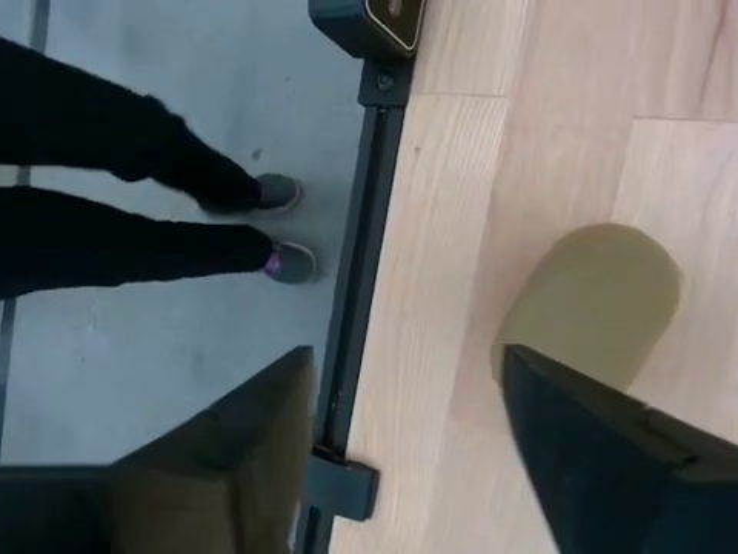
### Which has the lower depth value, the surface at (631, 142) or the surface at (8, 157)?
the surface at (631, 142)

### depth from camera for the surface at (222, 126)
1.33 meters

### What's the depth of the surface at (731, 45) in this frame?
0.17 meters

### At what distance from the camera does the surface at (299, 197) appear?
1.22 meters

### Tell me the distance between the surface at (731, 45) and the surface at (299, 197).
1.10 meters

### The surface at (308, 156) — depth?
1.22 meters

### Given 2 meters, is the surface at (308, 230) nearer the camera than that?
yes

